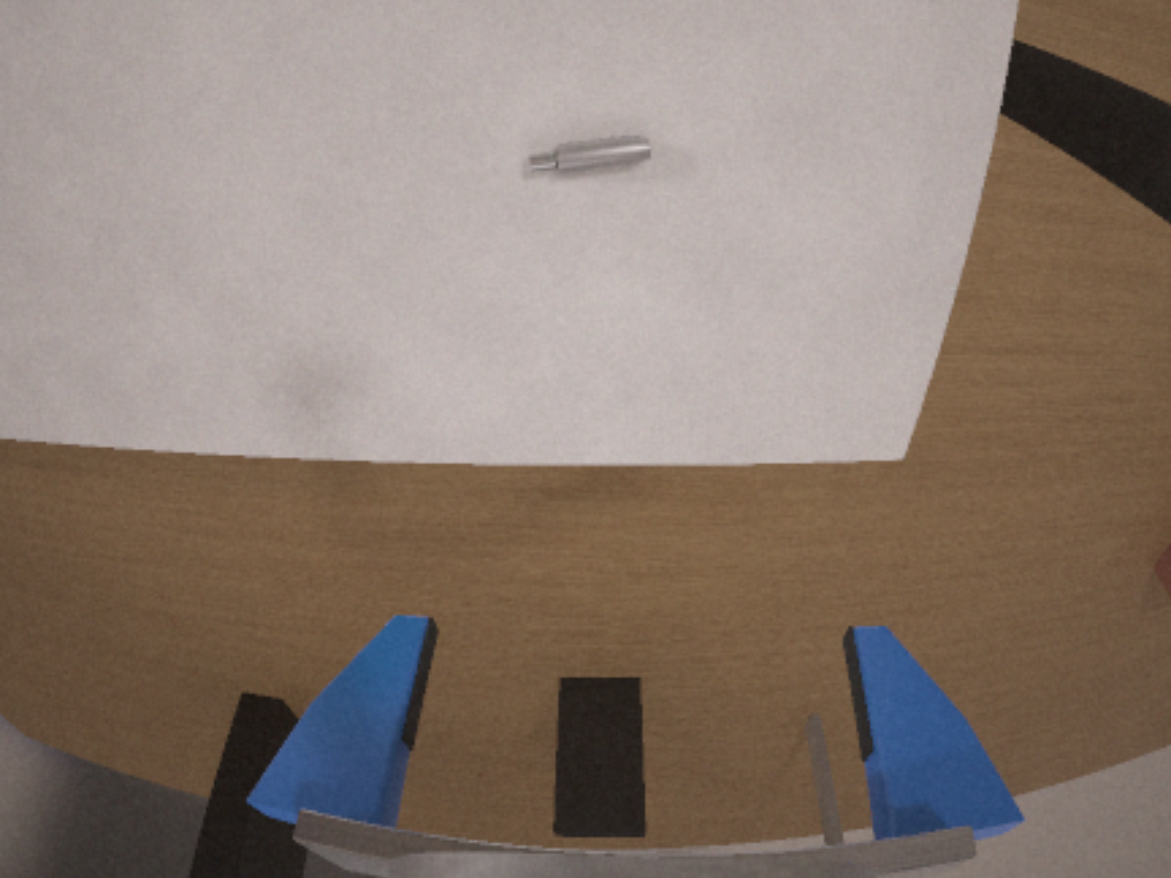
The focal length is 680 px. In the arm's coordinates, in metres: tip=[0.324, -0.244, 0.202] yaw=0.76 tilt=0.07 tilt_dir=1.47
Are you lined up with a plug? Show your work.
Plug: at (592, 155)
Where the gripper would land: (625, 204)
Offset right in the picture ≈ -0.014 m
Offset up in the picture ≈ 0.029 m
Picture right, in the arm's axes = (cos(yaw), sin(yaw)) = (cos(0.76), sin(0.76)) = (0.725, 0.689)
Picture up, in the arm's axes = (-sin(yaw), cos(yaw)) = (-0.689, 0.725)
Move = offset right × picture right + offset up × picture up = -0.014 × (0.725, 0.689) + 0.029 × (-0.689, 0.725) = (-0.030, 0.011) m
Goal = tip + move = (0.324, -0.244) + (-0.030, 0.011) = (0.294, -0.233) m
Length of the move = √((-0.030)² + 0.011²) = 0.032 m
Lined up (within 0.02 m)? 0.032 ≥ 0.02, so no
